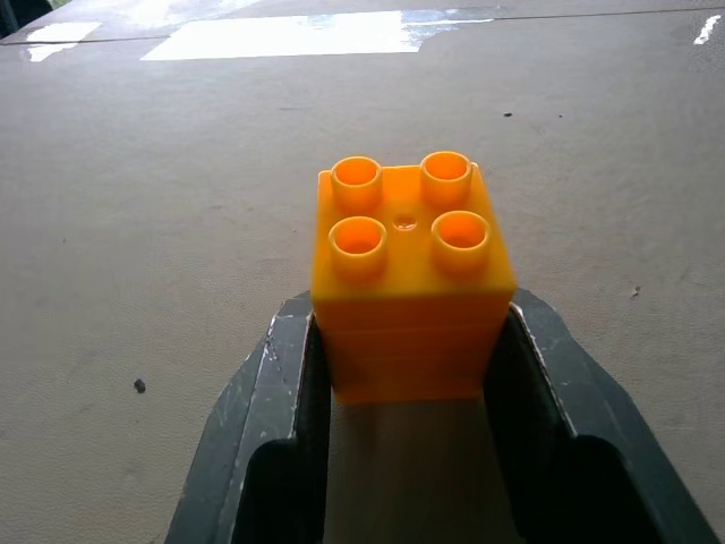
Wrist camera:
Question: Next: the spot at pixel (125, 451) or the spot at pixel (126, 240), which is closer to the camera?
Answer: the spot at pixel (125, 451)

Question: How far off is the spot at pixel (547, 416) from whoever took this picture (centimetres)?
Answer: 6.3 cm

Question: Do you think the spot at pixel (48, 450) or the small yellow studded plastic block at (406, 279) is closer to the camera?
Answer: the small yellow studded plastic block at (406, 279)

Question: Tell me the distance from the camera to the spot at pixel (642, 103). (in centimetres)
Answer: 18.0 cm

Question: Distance of the spot at pixel (170, 398) from camera < 5 cm?
Answer: no

Question: Compute the depth of the spot at pixel (402, 136) in camera coordinates. (in centimetres)
Answer: 18.2 cm

